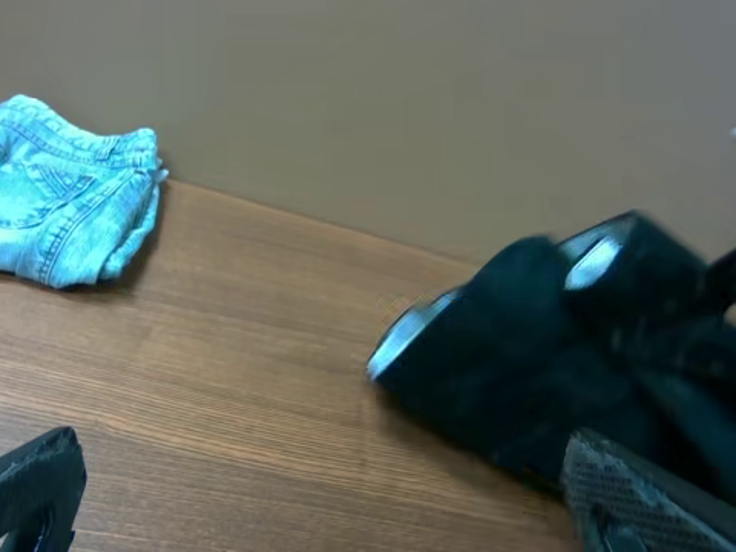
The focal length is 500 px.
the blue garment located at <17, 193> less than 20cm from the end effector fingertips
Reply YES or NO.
NO.
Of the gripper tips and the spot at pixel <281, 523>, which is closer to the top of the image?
The gripper tips.
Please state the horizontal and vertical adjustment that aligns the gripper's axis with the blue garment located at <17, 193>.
26.4cm left, 4.9cm down.
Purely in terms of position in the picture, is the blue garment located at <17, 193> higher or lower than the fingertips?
Higher.
